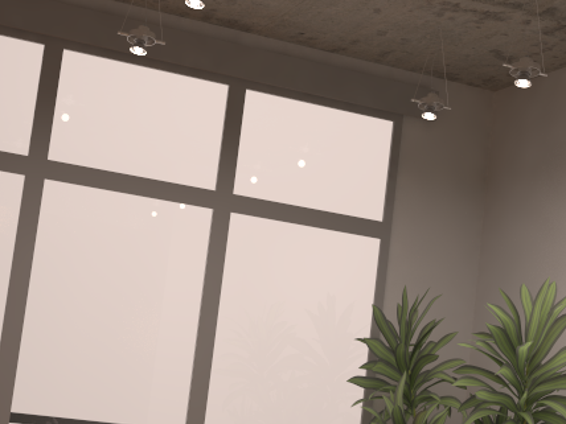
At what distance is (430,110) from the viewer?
590 centimetres

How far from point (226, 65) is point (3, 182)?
1370mm

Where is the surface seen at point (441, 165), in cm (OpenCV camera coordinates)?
(92, -27, 686)

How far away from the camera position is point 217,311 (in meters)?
6.22

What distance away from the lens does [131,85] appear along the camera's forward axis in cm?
617

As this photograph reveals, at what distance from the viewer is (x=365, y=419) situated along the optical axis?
21.3 ft

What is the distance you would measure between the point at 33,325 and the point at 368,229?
6.44 ft

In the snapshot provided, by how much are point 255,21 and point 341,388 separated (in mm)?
2063

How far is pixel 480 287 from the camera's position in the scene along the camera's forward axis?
6824mm

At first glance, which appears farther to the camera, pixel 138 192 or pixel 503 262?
pixel 503 262

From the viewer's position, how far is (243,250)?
632 cm

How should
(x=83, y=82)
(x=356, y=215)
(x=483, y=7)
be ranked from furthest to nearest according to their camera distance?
(x=356, y=215) > (x=83, y=82) > (x=483, y=7)

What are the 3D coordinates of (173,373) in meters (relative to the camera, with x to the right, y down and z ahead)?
(-0.57, 0.85, 6.10)

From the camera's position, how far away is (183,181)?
6.23 meters

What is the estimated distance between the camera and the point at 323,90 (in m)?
6.55

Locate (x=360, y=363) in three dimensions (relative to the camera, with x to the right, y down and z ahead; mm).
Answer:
(431, 851, 6521)

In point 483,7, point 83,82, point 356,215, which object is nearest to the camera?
point 483,7

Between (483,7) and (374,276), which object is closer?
(483,7)

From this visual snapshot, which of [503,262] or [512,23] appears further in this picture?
[503,262]

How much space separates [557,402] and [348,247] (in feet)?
6.17

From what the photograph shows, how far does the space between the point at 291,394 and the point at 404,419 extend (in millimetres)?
912

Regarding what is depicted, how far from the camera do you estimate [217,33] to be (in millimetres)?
6393

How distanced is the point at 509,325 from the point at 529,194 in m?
1.66
